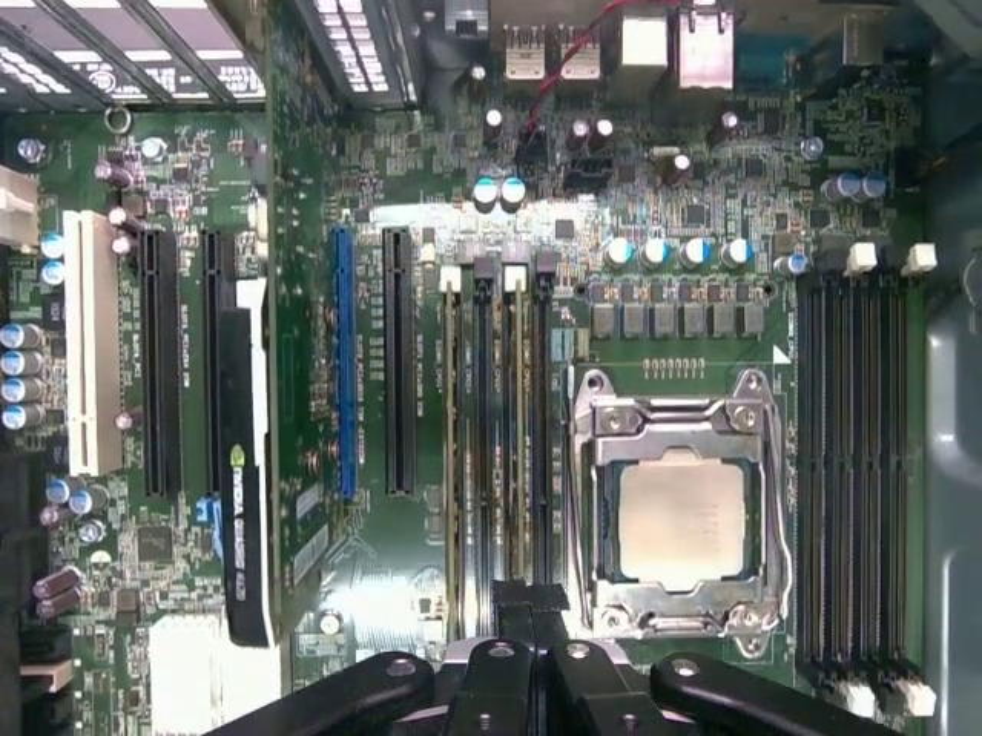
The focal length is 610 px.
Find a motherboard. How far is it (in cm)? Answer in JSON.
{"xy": [349, 371], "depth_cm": 20.5}
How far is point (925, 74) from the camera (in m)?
0.21
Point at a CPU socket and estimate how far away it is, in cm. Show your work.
Location: (677, 517)
Opposite edges: (678, 397), (678, 635)
Size in the image = 635 − 397 = 238 px
True size ≈ 8.3 cm
Distance from the camera = focal length × true size / size in the image = 610 × 8.3 / 238 = 21.3 cm
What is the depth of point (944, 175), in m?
0.20
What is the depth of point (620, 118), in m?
0.21
